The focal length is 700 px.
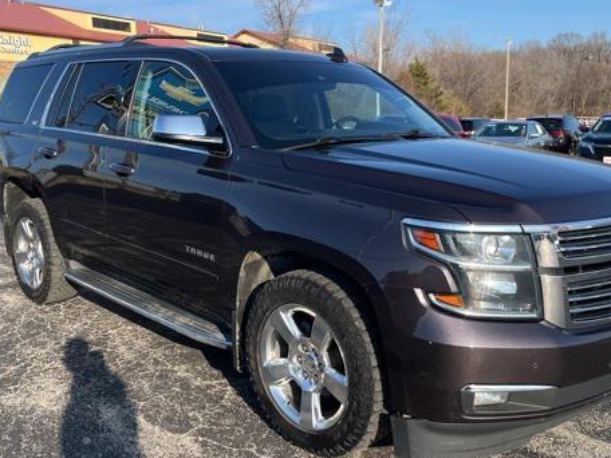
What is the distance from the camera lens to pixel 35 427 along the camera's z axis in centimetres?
355

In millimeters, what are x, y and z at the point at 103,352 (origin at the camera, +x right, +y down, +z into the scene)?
(-1336, 821, 4610)

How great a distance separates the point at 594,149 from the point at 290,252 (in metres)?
15.7

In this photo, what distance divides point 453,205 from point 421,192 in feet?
0.56

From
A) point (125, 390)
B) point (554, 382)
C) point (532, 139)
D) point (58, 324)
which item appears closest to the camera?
point (554, 382)

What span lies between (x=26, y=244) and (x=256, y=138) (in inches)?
118

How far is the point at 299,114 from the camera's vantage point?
403cm

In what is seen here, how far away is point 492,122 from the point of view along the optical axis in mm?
22724

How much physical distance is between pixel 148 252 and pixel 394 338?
196 centimetres

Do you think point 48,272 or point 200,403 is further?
point 48,272

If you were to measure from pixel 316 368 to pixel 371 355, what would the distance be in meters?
0.38

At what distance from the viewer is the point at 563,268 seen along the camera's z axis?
2.79 m

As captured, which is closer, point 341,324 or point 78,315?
point 341,324

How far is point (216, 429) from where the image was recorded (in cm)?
356

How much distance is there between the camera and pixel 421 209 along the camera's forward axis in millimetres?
2820

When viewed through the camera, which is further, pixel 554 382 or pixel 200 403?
pixel 200 403

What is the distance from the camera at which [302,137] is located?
381 cm

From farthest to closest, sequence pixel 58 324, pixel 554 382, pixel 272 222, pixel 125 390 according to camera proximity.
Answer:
pixel 58 324
pixel 125 390
pixel 272 222
pixel 554 382

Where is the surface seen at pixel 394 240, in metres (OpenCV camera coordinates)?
(0.36, 0.05, 2.85)

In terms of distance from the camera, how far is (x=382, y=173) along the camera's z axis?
10.1 ft

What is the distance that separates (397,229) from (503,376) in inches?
27.5

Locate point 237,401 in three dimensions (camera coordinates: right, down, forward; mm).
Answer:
(-378, 960, 3901)

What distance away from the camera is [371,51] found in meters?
48.3
